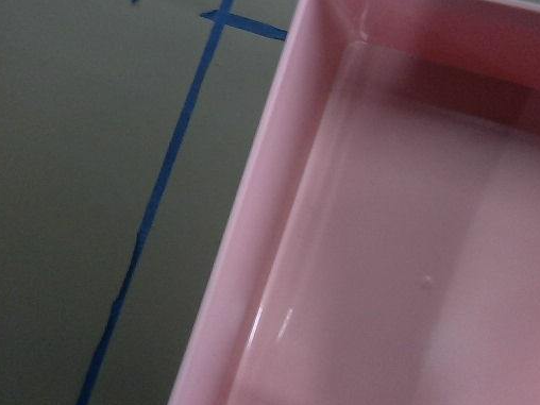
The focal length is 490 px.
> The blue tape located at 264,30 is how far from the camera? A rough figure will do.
394 millimetres
